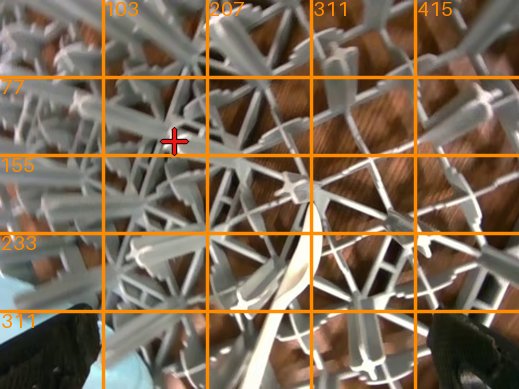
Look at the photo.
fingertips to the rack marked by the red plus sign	0.086 m
